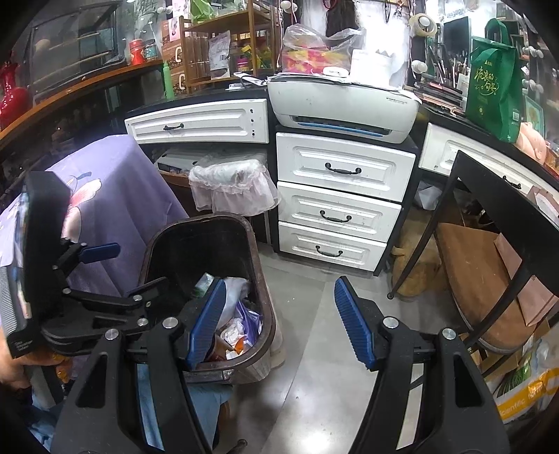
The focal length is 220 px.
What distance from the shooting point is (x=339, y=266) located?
0.957m

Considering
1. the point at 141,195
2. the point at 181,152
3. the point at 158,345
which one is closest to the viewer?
the point at 158,345

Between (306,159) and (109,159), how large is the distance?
53.9 centimetres

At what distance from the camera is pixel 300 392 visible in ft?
1.847

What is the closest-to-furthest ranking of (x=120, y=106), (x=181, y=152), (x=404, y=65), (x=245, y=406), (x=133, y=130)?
(x=245, y=406) < (x=404, y=65) < (x=133, y=130) < (x=181, y=152) < (x=120, y=106)

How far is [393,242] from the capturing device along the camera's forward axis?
29.01 inches

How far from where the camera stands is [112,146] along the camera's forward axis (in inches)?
14.43

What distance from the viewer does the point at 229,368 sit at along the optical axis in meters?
0.205

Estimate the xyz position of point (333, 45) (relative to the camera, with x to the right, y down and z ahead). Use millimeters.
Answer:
(167, -559, 478)

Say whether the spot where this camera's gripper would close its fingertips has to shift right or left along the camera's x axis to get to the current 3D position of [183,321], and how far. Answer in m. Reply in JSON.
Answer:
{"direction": "left", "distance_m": 0.041}

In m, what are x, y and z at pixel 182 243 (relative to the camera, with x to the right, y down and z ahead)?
(-0.210, 0.039, 0.428)

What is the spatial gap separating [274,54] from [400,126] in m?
0.623

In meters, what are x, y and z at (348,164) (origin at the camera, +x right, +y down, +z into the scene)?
(0.205, -0.183, 0.602)

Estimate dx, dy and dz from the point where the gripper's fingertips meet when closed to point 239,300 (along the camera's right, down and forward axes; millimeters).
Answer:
(-95, 137, 342)

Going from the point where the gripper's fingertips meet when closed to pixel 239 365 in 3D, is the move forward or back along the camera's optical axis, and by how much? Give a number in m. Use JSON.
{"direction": "forward", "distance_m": 0.080}

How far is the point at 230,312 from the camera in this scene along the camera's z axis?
45.7 centimetres

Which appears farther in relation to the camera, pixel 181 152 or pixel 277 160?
pixel 181 152

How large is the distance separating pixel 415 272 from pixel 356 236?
0.941ft

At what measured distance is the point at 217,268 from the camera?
501mm

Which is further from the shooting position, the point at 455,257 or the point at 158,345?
the point at 455,257

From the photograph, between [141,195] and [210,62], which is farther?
[210,62]

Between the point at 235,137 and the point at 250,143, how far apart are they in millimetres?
53

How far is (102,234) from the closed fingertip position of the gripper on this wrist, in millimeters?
263

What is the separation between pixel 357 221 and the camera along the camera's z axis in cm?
71.5

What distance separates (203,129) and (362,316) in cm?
77.6

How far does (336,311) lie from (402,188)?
0.527 meters

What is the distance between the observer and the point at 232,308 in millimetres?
461
